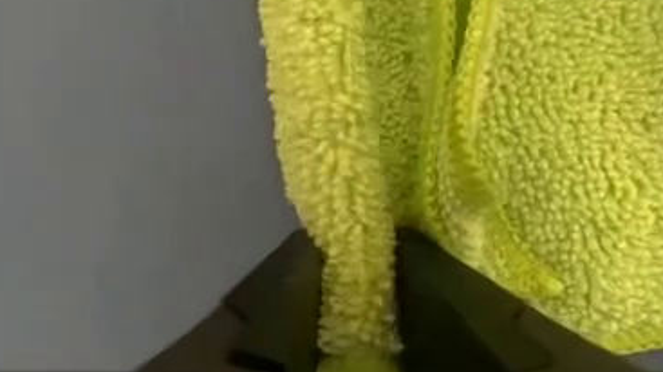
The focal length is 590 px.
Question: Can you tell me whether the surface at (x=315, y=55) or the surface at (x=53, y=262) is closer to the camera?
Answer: the surface at (x=315, y=55)

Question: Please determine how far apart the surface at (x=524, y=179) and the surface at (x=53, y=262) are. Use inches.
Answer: approx. 4.2 inches

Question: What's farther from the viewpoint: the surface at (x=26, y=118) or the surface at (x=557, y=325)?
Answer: the surface at (x=26, y=118)

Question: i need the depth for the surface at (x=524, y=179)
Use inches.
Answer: approx. 4.7 inches

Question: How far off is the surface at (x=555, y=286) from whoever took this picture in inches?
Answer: approx. 4.6 inches

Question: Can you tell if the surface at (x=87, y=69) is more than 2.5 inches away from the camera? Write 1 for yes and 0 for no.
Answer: 1

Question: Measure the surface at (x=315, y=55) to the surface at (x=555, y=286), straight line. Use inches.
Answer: approx. 2.5 inches

